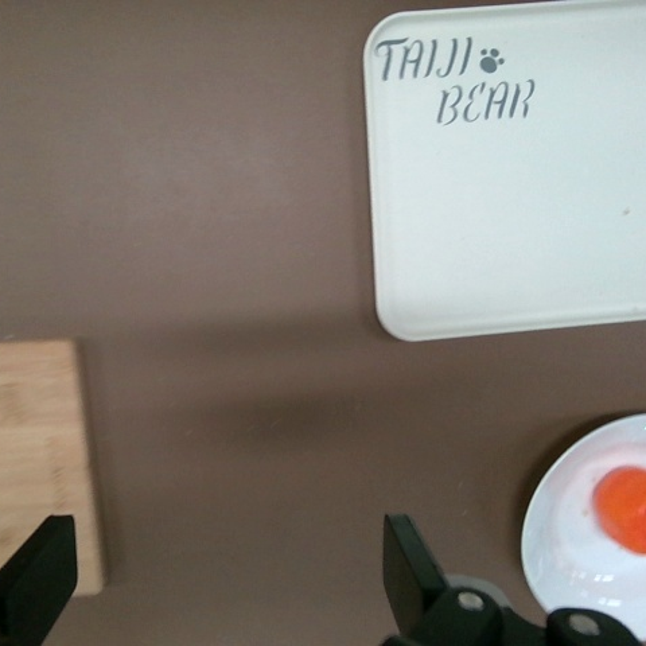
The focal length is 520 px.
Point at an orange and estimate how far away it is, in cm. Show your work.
Pixel: (641, 510)
Edge pixels: (641, 469), (641, 553)
Size in the image = 553 − 469 = 84 px
Physical size ≈ 7.4 cm
Distance = focal length × physical size / size in the image = 520 × 7.4 / 84 = 45.8 cm
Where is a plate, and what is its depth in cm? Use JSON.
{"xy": [578, 568], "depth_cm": 50.6}
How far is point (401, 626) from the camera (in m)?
0.13
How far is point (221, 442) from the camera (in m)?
0.47
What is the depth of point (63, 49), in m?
0.42
